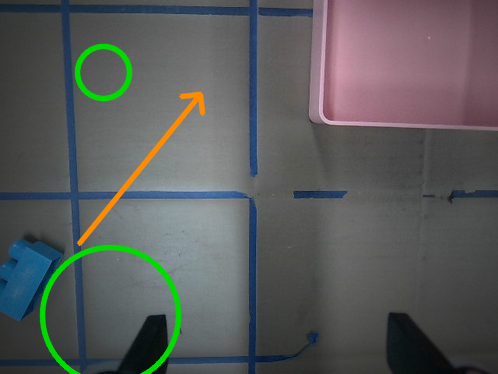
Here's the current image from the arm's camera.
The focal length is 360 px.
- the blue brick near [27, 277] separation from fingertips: 43.3 cm.
